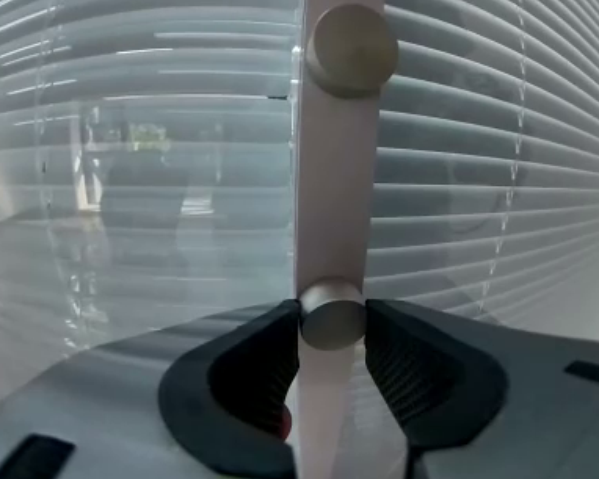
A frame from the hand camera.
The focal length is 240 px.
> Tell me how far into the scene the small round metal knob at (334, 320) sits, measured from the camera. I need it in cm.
10.5
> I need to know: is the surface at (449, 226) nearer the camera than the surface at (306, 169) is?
no
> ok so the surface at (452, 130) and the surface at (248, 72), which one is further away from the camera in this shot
surface at (452, 130)
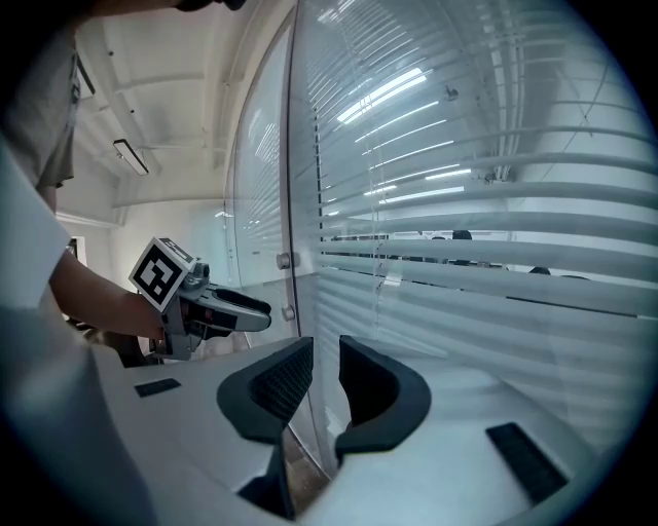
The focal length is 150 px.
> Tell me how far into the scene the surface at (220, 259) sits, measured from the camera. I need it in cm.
375.7
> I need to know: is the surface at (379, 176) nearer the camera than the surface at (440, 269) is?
no
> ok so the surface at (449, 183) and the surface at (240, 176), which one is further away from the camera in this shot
surface at (240, 176)
